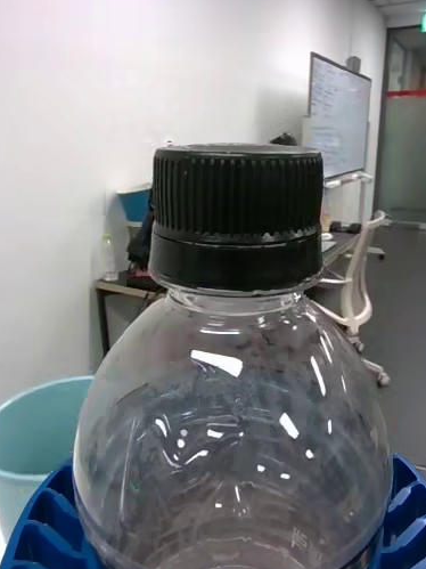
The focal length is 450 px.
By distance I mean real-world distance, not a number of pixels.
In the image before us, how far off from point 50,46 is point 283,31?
2.16 meters

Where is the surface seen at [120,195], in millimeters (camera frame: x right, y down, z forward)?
(-407, -390, 1993)

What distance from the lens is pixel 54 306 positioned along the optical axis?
182.9 cm

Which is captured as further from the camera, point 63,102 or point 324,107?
point 324,107

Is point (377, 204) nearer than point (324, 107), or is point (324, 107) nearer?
point (324, 107)

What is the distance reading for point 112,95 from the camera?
6.383 feet

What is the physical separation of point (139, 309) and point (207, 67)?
1.41 meters

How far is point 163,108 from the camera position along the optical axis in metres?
2.24

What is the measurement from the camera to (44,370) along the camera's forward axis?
72.11 inches

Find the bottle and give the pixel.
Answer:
(235, 404)

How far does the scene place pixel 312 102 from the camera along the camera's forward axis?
10.252ft

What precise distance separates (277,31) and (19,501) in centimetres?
349.5

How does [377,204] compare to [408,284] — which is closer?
[408,284]

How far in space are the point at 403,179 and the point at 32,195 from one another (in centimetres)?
591.7

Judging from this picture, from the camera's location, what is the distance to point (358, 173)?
4.39m

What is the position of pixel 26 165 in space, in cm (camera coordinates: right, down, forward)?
(-67.3, -42.9, 164.3)

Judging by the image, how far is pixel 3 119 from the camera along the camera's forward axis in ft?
5.09

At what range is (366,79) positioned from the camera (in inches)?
163.68
